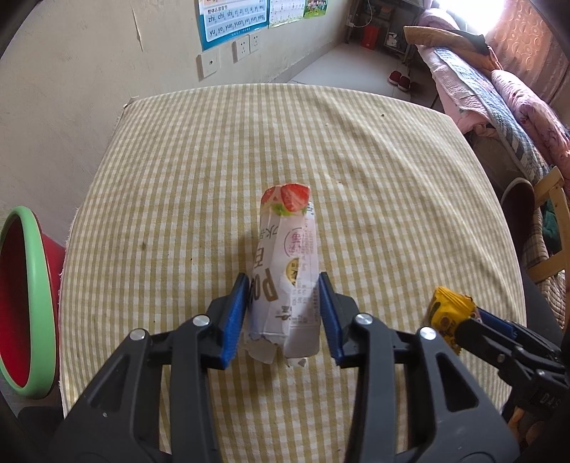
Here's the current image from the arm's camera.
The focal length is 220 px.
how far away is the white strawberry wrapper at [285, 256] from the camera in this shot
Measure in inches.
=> Roughly 4.1 inches.
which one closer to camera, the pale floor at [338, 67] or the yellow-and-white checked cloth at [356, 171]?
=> The yellow-and-white checked cloth.
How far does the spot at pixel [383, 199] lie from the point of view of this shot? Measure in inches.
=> Roughly 7.3 inches.
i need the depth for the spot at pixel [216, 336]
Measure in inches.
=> Roughly 2.9 inches.
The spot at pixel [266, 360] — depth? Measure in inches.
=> Roughly 4.0 inches.
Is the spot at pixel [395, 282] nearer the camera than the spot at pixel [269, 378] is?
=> No.
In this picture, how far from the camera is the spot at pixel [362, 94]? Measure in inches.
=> Roughly 10.6 inches.
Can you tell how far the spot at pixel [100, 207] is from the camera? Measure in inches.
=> Roughly 6.5 inches.
